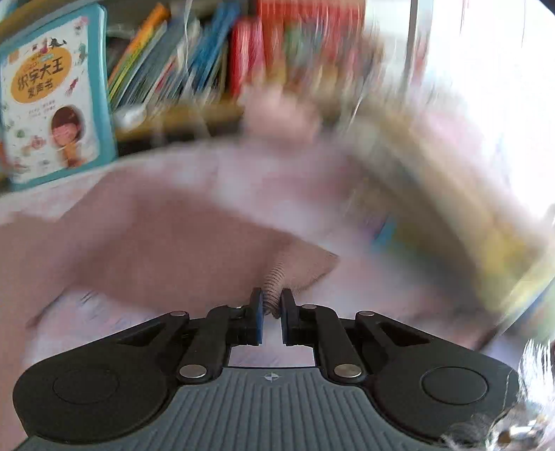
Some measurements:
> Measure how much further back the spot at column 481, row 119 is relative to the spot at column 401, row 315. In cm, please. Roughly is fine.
11
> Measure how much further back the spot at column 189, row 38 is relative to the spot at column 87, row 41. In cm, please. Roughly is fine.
9
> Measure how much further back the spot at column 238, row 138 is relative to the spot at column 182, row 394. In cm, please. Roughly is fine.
32
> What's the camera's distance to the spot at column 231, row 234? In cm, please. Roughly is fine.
20
